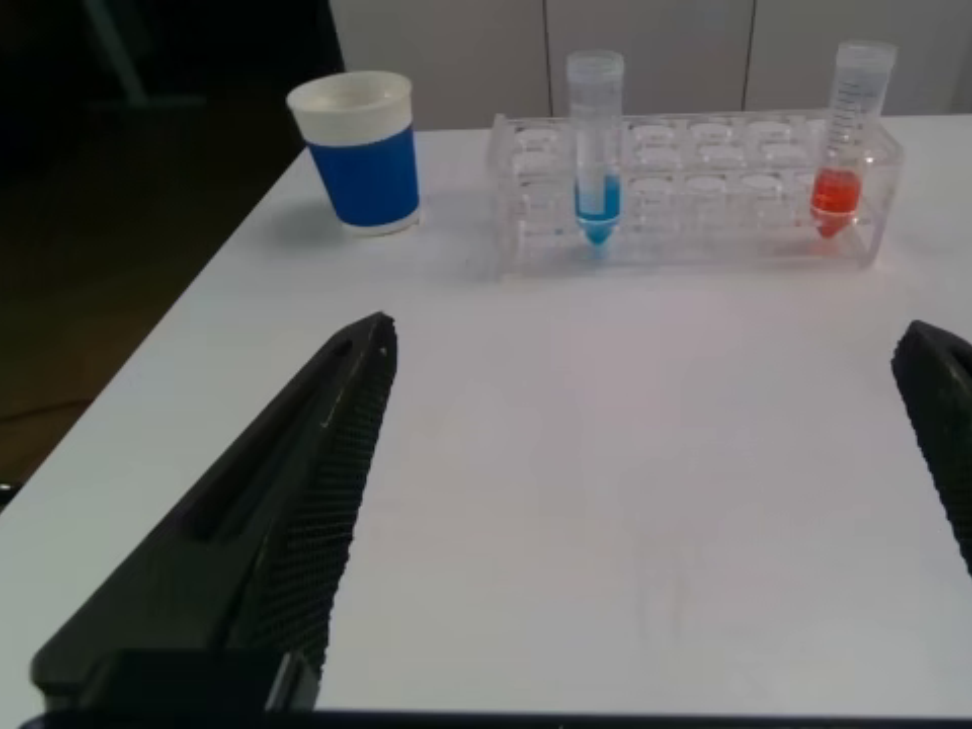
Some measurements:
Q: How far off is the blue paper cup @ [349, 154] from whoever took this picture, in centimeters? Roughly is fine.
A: Somewhere near 41 cm.
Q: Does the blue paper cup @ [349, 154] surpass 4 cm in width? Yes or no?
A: yes
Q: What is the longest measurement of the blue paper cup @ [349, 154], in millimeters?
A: Estimated 108 mm.
